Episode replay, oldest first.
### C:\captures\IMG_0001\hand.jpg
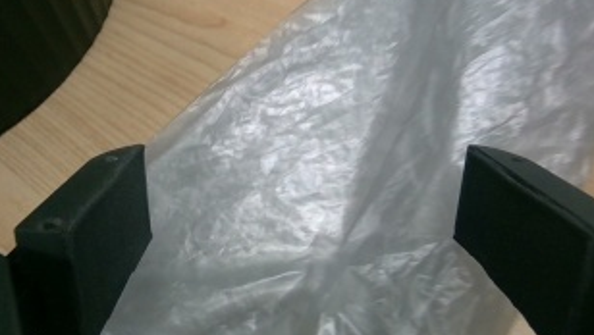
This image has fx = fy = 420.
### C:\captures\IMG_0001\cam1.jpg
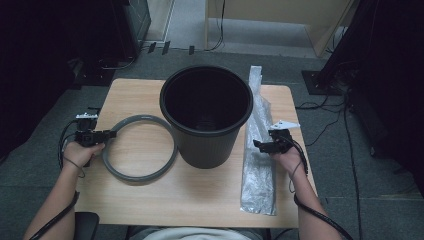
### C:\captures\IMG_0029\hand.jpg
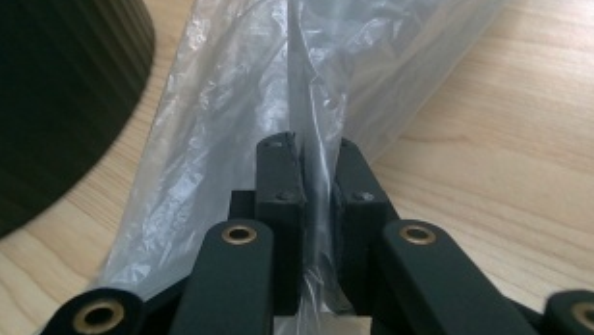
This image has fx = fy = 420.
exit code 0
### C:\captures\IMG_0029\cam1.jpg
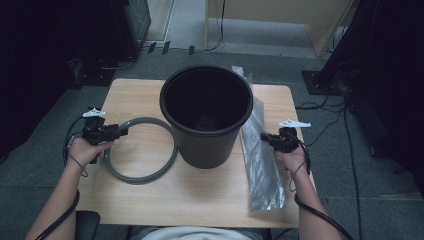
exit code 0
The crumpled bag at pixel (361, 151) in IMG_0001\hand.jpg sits 0.141 metres from the camera.
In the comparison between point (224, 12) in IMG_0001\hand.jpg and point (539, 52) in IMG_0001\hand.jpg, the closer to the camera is point (539, 52) in IMG_0001\hand.jpg.
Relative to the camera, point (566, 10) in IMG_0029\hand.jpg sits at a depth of 0.176 metres.
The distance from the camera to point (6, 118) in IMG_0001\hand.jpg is 0.139 metres.
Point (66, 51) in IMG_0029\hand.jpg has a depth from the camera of 0.145 metres.
